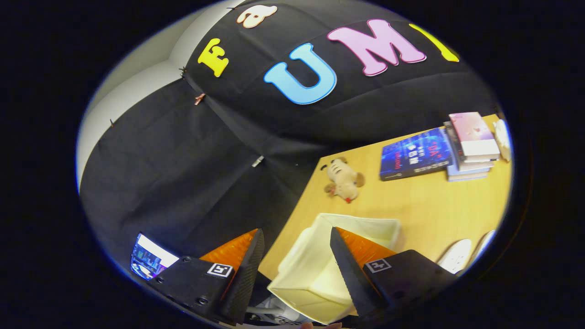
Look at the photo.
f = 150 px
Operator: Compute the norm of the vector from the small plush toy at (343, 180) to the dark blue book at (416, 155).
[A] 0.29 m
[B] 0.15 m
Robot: [A] 0.29 m
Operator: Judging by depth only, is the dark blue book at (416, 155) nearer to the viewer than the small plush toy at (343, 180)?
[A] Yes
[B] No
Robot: [A] Yes
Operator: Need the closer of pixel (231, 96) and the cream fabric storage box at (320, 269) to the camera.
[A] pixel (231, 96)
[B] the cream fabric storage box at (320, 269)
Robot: [B] the cream fabric storage box at (320, 269)
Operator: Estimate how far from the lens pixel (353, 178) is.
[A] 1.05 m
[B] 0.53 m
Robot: [B] 0.53 m
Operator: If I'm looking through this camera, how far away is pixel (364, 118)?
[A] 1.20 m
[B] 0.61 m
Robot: [B] 0.61 m
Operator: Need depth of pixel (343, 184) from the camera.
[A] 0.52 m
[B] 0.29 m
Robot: [A] 0.52 m
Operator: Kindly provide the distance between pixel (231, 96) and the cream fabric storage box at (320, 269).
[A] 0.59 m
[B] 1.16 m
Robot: [B] 1.16 m
